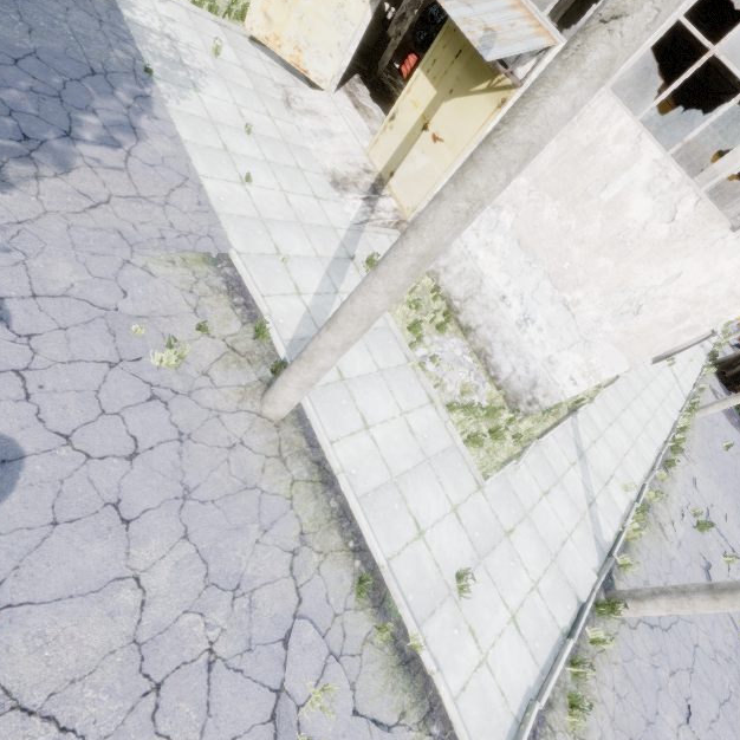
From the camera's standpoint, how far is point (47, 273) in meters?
5.04

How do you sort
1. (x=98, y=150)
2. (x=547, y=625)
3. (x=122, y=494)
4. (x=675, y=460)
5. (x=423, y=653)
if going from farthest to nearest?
(x=675, y=460) > (x=547, y=625) > (x=98, y=150) > (x=423, y=653) > (x=122, y=494)

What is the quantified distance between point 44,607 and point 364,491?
13.0ft

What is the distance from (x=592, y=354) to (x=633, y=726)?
7023 millimetres

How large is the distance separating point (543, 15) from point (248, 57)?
832cm

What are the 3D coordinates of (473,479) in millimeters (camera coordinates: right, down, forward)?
(2130, 2255, 7788)

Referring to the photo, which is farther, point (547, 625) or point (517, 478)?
point (517, 478)

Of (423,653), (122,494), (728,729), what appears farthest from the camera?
(728,729)

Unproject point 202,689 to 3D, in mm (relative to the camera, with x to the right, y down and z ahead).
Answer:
(-1717, 3286, 3868)

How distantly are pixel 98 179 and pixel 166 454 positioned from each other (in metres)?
4.86

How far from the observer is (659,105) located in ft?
72.2

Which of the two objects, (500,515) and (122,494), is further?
(500,515)

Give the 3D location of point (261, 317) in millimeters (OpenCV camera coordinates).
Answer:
(-1779, -862, 6220)

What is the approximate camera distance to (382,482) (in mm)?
6443

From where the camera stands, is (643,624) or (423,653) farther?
(643,624)

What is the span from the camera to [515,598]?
269 inches

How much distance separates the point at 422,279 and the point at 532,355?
364 centimetres

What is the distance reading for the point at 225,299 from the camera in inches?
252

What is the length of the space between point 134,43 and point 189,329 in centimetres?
780

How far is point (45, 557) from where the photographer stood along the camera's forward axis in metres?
3.70

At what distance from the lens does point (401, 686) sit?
16.3ft

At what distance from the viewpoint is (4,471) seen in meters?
3.84

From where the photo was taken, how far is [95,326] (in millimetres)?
5042
